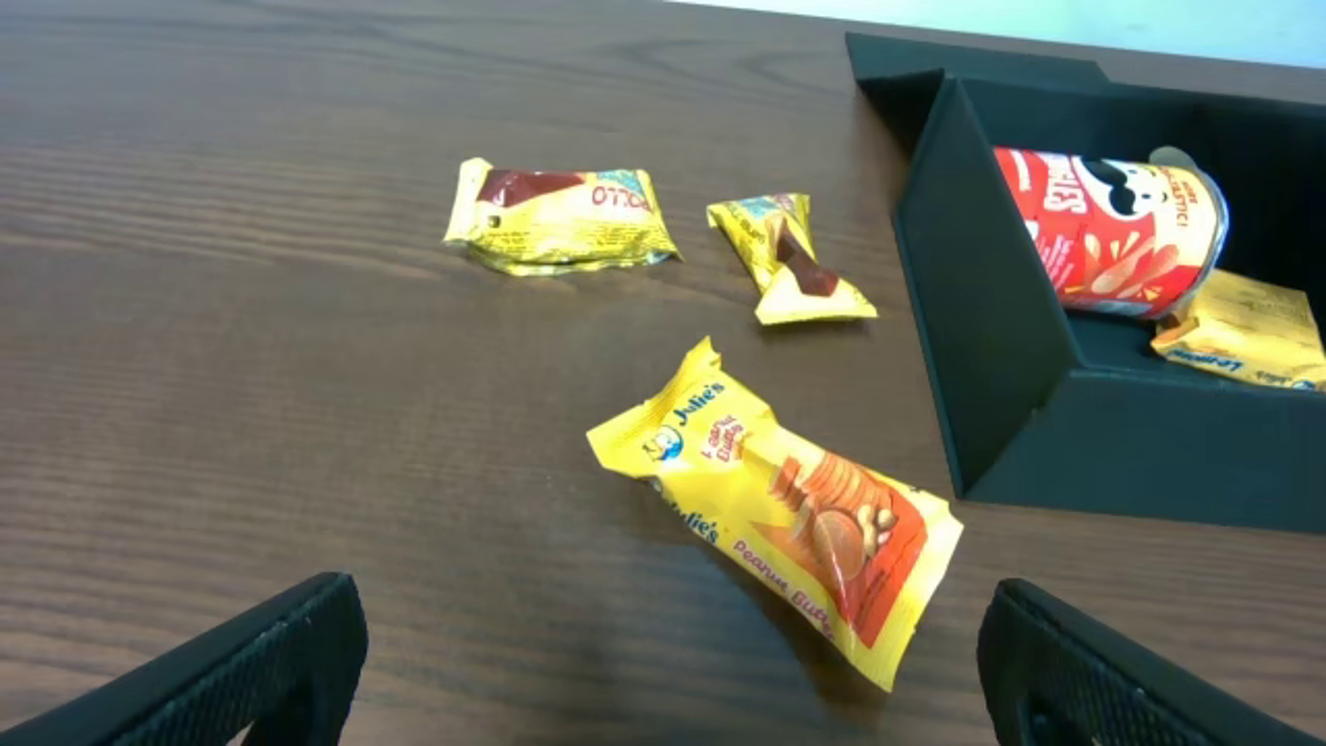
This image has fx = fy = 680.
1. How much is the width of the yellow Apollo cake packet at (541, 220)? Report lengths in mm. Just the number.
46
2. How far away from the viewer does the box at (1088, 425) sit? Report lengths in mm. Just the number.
210
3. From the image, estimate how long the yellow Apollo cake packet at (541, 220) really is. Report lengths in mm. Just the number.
95
